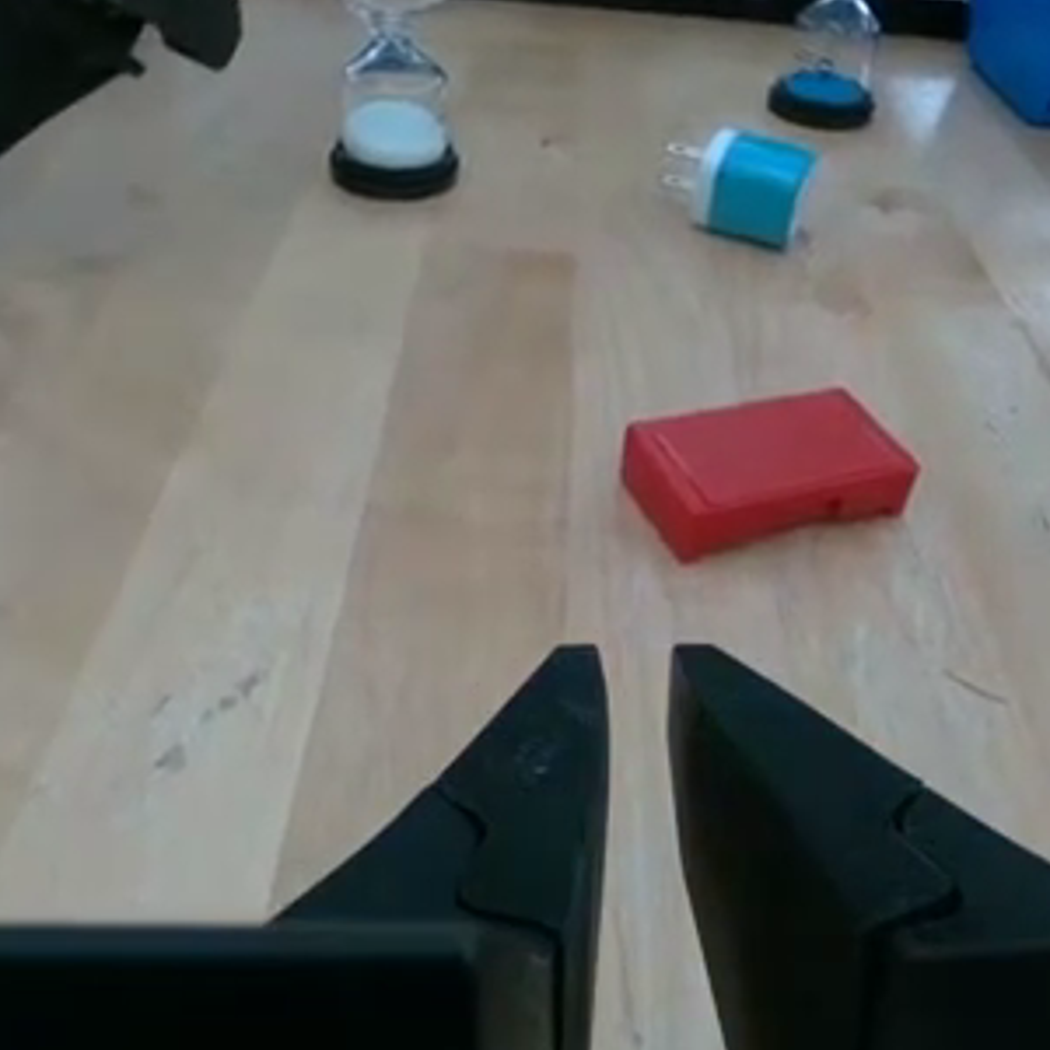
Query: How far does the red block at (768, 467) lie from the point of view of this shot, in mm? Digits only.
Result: 259
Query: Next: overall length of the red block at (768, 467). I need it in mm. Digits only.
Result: 65
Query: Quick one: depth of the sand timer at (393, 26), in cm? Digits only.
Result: 37.6
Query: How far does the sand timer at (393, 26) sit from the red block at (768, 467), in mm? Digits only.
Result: 213
